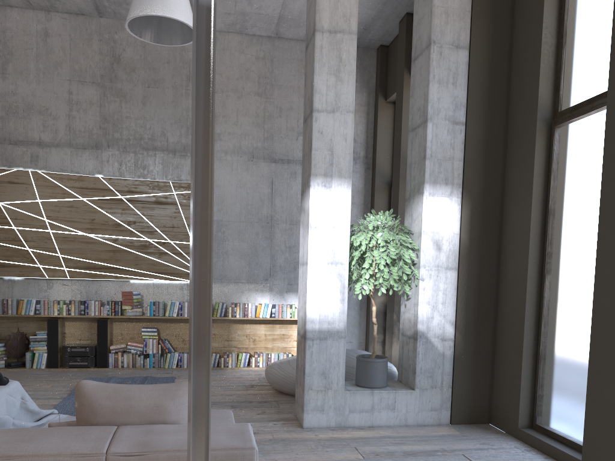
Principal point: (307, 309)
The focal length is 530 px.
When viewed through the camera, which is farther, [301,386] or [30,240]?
[30,240]

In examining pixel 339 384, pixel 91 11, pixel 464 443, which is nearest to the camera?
pixel 464 443

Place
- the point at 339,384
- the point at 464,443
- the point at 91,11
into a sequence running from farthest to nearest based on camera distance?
the point at 91,11, the point at 339,384, the point at 464,443

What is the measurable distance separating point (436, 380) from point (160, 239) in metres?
4.77

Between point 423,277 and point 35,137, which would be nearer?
point 423,277

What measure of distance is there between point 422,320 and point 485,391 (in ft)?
3.41

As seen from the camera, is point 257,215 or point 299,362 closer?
point 299,362

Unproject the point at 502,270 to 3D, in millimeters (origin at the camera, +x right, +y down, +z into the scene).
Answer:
(1981, -401, 5354)

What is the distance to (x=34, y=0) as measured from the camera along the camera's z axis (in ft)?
23.7

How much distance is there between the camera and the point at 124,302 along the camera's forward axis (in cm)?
772

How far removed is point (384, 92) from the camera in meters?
8.34

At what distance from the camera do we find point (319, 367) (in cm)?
515

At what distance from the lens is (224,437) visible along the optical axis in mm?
2370

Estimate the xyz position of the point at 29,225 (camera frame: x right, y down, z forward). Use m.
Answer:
(-3.92, -1.19, 7.43)

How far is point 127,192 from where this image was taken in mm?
7872

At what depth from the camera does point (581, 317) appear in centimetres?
450

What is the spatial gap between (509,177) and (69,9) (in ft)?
21.4

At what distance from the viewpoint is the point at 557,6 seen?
478 cm

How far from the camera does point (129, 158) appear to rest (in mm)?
7868

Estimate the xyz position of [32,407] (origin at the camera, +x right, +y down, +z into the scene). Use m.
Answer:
(-2.53, 0.90, 4.84)

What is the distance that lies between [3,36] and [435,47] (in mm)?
6131

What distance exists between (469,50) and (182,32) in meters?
3.13

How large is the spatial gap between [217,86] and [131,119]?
1.38 metres
